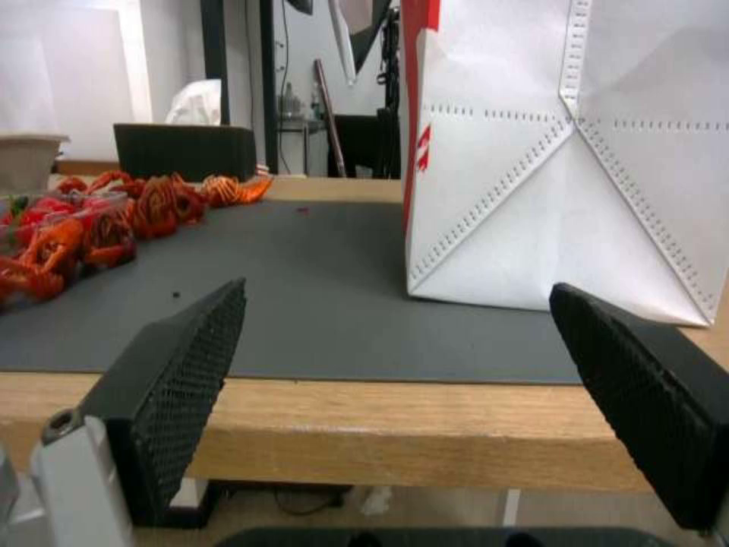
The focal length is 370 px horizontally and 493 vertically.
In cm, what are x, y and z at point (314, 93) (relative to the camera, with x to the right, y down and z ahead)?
(-38.5, -101.0, 273.5)

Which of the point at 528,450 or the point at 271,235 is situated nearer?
the point at 528,450

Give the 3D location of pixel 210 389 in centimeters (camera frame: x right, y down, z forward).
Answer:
(-4.1, 2.3, 9.6)

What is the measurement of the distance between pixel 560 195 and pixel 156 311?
26.8cm

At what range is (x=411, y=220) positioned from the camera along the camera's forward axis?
24.9 cm

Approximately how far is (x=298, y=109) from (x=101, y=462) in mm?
1992

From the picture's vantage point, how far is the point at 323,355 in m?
0.20

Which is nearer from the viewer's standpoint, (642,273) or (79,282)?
(642,273)

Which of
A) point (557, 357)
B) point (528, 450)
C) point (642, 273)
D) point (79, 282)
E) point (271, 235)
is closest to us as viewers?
point (528, 450)

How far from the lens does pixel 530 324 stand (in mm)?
232

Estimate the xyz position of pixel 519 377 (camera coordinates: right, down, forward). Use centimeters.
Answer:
(7.7, 3.9, 18.3)

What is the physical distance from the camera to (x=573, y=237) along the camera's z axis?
234mm

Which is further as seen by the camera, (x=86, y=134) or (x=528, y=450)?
(x=86, y=134)

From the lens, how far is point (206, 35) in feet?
2.83

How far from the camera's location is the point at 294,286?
10.96 inches

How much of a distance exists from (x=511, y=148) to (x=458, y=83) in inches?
1.78

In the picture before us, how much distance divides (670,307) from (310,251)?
275mm

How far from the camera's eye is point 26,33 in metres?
0.74

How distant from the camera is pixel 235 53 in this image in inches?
40.65

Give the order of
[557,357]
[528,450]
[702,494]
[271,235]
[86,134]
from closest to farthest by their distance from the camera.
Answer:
1. [702,494]
2. [528,450]
3. [557,357]
4. [271,235]
5. [86,134]

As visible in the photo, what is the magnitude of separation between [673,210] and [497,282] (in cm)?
10.6

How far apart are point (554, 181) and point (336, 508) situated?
42.58 inches

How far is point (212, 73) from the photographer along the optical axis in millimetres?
885
